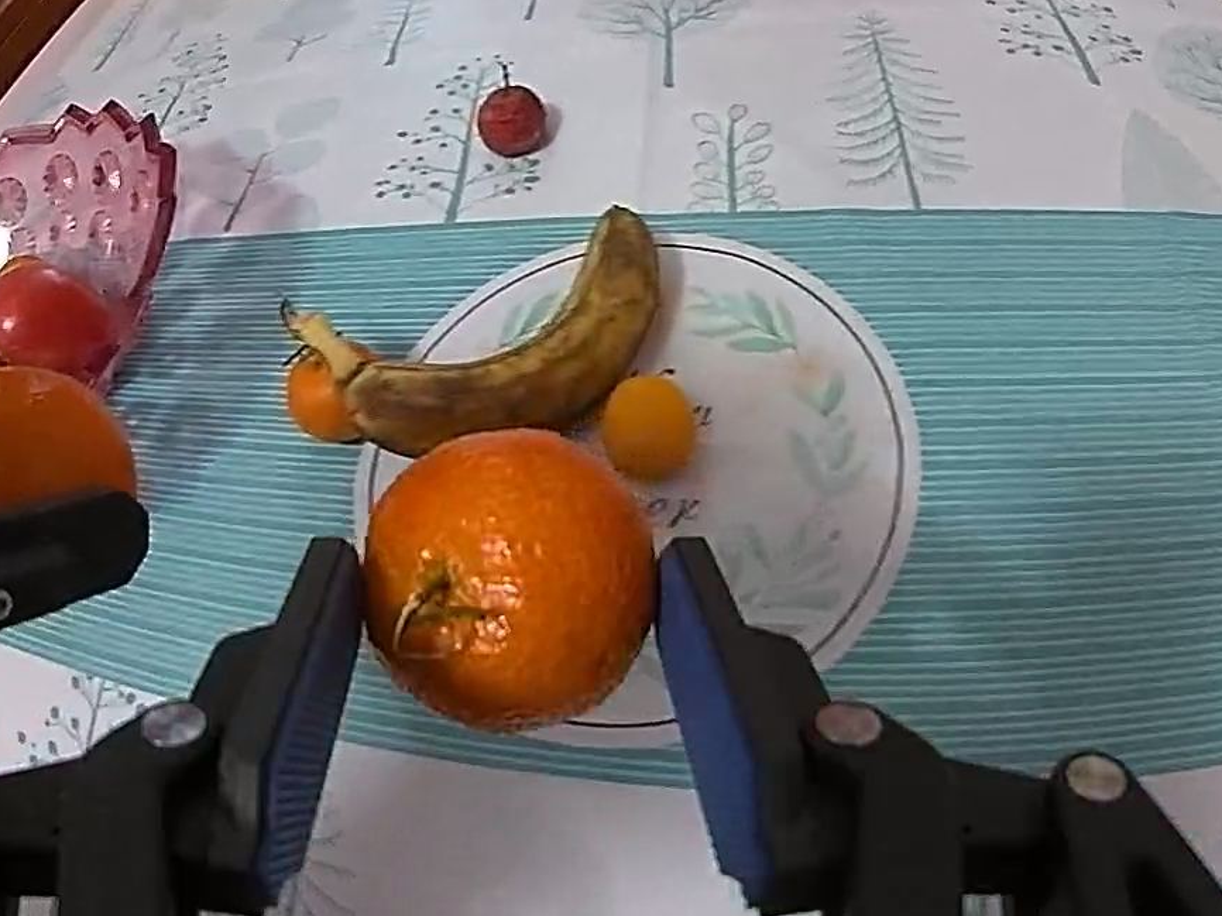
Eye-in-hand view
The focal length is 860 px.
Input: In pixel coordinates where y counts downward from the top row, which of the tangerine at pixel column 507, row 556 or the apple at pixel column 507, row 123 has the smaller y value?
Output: the apple
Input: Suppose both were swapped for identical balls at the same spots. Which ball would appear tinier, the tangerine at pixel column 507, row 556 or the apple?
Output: the apple
